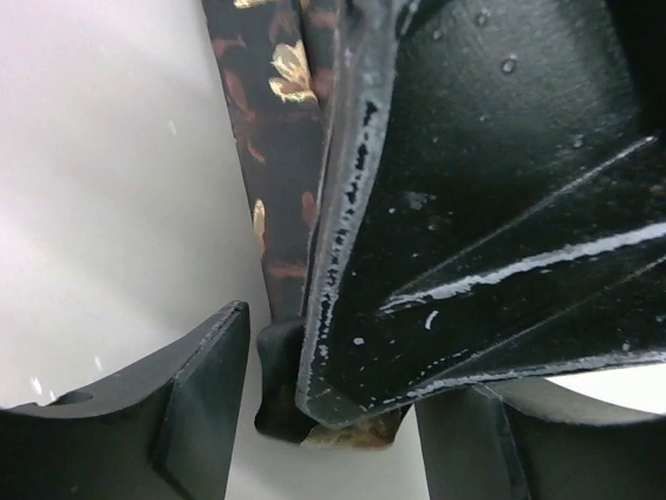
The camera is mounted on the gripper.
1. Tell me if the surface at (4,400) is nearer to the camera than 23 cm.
Yes.
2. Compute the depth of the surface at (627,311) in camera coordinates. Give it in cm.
About 6.8 cm.
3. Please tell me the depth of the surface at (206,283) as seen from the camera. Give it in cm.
About 16.0 cm.
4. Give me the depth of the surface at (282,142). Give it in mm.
About 152 mm.
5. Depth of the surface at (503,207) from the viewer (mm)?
About 62 mm.
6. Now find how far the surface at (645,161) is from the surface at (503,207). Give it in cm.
About 1.6 cm.
